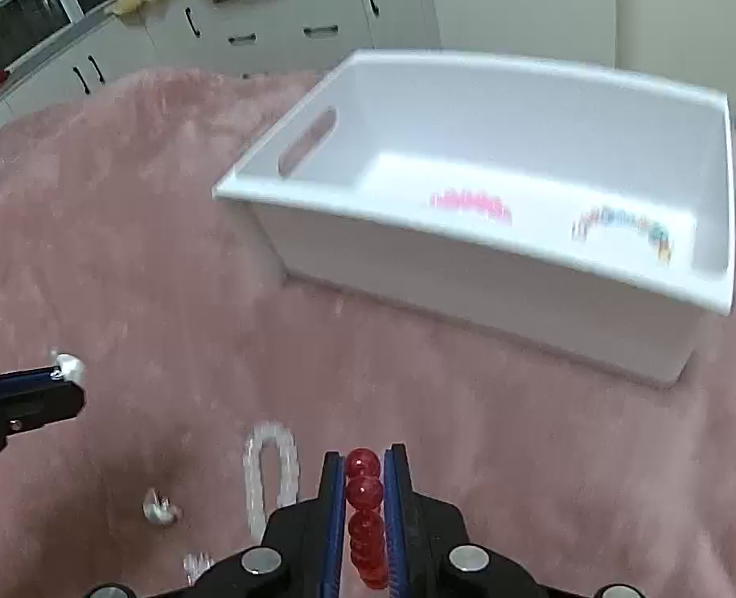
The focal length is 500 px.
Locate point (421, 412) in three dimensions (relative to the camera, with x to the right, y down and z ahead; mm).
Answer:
(30, 63, 271)

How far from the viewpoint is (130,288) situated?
41.0 centimetres

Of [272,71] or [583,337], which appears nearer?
[583,337]

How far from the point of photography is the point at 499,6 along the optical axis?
0.856m

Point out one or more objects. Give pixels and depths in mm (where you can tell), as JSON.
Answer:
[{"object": "pink blanket", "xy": [649, 527], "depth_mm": 197}, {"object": "multicoloured bracelet", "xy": [630, 220]}, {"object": "red bead bracelet", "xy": [365, 519]}, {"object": "bin", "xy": [448, 254], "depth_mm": 249}, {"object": "pink bracelet", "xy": [472, 203]}, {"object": "clear bead bracelet", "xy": [271, 471]}]

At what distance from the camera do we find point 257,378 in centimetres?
32.1

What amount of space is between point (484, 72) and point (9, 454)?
0.484 metres

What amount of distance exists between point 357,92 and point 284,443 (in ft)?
0.928

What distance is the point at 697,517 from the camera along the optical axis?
191 mm

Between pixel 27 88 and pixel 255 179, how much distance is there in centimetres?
174.8

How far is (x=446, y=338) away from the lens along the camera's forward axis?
0.976ft

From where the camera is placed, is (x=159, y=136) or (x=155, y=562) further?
(x=159, y=136)

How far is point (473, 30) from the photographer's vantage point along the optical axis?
0.931 m

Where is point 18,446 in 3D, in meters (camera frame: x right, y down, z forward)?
(-0.296, 0.118, 0.328)

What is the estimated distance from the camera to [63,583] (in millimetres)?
244

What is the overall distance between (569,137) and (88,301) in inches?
16.98

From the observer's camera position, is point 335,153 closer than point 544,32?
Yes

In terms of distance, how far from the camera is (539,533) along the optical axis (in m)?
0.212
